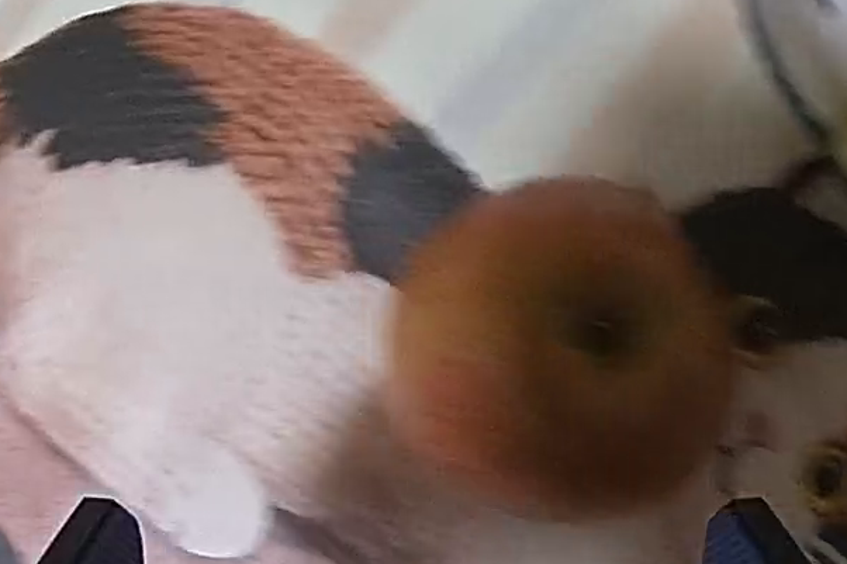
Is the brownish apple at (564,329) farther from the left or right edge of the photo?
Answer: left
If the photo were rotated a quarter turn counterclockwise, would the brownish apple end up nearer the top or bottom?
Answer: top
